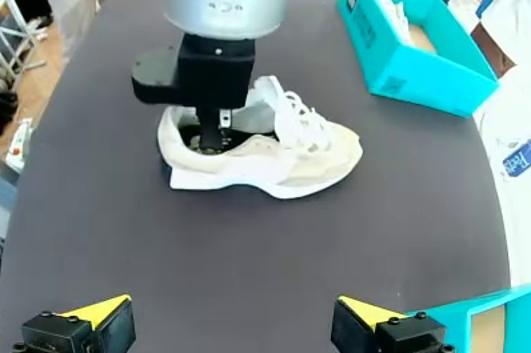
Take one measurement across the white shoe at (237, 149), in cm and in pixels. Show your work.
True span ≈ 22.5 cm
Edges: (171, 170), (331, 122)
Span in pixels = √((331 - 171)² + (170 - 122)²) = 167 px
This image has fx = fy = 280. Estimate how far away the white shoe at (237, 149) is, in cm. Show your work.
Distance from the camera = focal length · true span / span in pixels = 280 · 22.5 / 167 = 37.7 cm
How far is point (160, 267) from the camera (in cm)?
36.1
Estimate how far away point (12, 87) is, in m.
1.41
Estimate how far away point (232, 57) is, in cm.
20.9
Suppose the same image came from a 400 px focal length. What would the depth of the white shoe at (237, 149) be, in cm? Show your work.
Distance from the camera = focal length · true span / span in pixels = 400 · 22.5 / 167 = 53.9 cm
